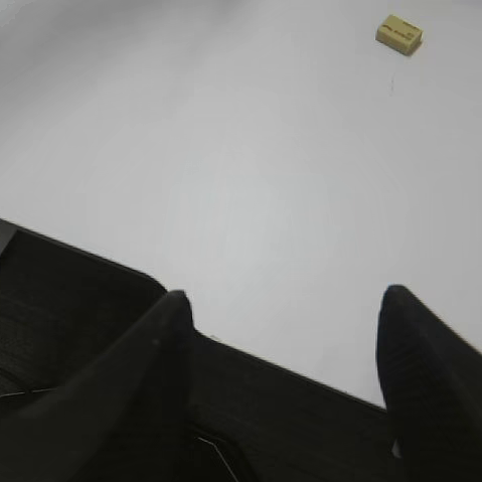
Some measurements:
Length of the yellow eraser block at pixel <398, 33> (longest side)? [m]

My estimate is 0.035 m.

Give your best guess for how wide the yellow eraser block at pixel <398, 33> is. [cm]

Somewhere near 2.4 cm.

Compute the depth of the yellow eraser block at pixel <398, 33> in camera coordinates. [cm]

Estimated at 39.7 cm.

